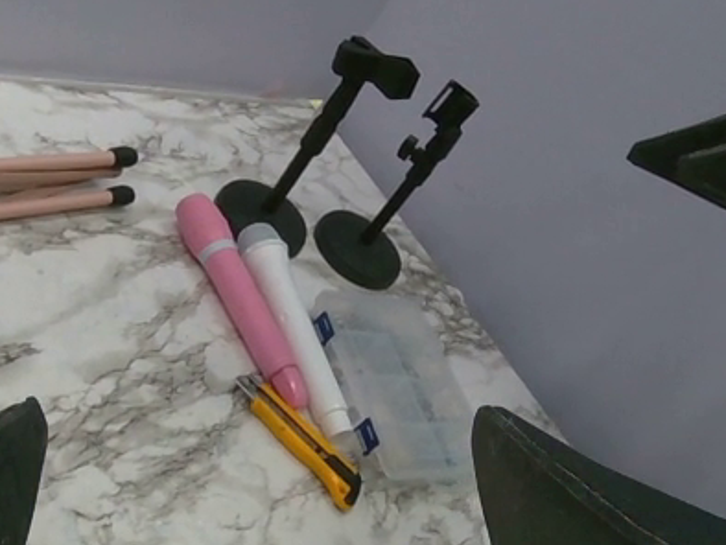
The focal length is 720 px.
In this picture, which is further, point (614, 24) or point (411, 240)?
point (411, 240)

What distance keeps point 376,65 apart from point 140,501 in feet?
1.42

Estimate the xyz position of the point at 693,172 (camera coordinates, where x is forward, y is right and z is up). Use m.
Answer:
(0.407, 0.175, 0.053)

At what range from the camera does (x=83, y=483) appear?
1.575 ft

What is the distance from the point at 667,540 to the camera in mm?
81

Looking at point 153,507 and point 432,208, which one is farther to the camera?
point 432,208

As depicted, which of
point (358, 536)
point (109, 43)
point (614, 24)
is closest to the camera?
point (358, 536)

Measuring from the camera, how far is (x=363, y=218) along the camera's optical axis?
2.976 feet

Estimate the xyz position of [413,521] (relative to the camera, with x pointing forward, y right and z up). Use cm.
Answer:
(63.7, 4.5, -22.3)

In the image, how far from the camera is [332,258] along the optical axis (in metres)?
0.82

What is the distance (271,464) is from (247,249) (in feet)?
0.72

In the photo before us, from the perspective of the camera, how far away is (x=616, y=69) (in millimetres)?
847

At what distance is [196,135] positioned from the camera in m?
0.85

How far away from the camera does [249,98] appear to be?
0.98m

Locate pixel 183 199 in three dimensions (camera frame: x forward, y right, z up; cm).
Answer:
(70.3, -17.7, 7.1)

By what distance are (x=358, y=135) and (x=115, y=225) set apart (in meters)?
0.49

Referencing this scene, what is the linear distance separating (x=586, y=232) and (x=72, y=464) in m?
0.64

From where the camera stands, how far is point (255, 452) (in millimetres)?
586

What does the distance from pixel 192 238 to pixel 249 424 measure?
0.20 metres

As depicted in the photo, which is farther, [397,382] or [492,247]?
[492,247]

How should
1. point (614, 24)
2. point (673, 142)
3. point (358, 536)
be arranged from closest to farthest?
point (673, 142) < point (358, 536) < point (614, 24)

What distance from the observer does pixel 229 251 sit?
0.68 m

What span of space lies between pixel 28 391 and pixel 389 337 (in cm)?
36.4
